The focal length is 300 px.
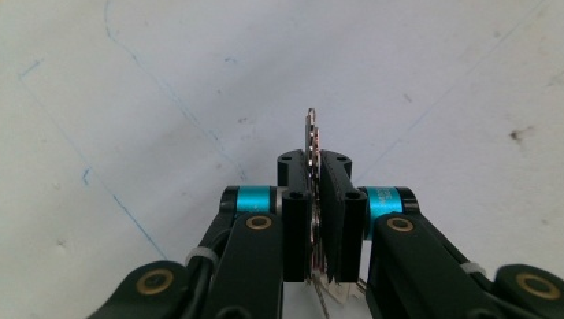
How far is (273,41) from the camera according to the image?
16.3 centimetres

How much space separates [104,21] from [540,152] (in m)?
0.243

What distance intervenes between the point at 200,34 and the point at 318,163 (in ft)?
0.348

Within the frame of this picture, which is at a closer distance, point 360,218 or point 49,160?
point 360,218

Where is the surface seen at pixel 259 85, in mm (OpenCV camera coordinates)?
(-12, -39, 157)

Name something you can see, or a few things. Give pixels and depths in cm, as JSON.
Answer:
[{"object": "toothed key blade", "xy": [312, 138], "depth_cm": 11.1}]

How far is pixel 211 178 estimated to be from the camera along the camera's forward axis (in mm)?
147

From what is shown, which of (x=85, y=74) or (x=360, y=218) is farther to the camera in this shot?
(x=85, y=74)

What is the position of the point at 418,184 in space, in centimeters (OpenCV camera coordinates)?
(6.8, 1.2, 14.6)

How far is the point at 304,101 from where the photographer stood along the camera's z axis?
0.155m

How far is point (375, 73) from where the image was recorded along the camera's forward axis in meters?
0.159

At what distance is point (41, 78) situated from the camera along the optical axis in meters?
0.159

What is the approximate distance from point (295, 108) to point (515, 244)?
12.6 cm

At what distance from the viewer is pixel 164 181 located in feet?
0.483

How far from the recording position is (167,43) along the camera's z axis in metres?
0.163

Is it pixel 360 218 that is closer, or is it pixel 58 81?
pixel 360 218

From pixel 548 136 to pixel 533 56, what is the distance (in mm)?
45

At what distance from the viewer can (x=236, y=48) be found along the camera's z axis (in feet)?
0.531
